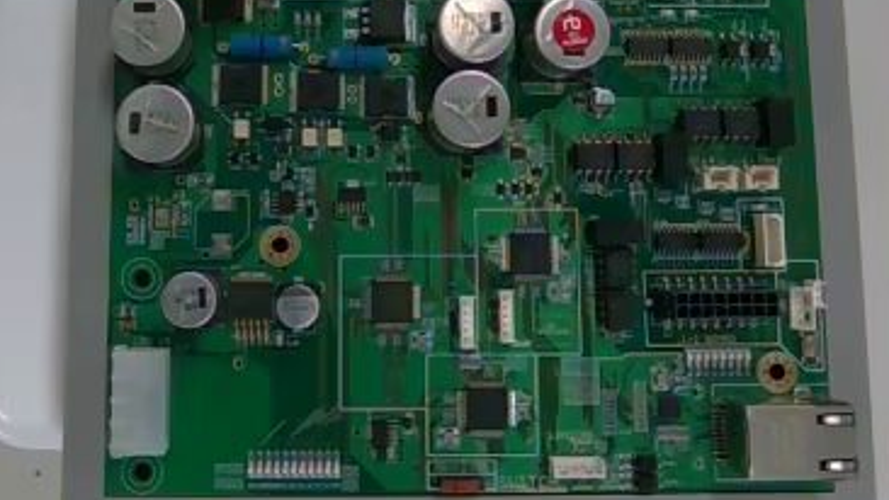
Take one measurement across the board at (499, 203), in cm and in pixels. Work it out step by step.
Actual size ≈ 17.0 cm
Edge pixels: (113, 206), (818, 202)
Size in the image = sqrt((818 - 113)^2 + (206 - 202)^2) = 705 px
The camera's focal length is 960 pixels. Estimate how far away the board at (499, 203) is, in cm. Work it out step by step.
Depth = focal length * actual size / size in the image = 960 * 17.0 / 705 = 23.1 cm
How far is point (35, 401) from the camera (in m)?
0.259
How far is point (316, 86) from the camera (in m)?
0.231
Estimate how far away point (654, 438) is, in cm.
22.3
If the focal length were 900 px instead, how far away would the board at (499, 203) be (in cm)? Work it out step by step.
Depth = focal length * actual size / size in the image = 900 * 17.0 / 705 = 21.7 cm
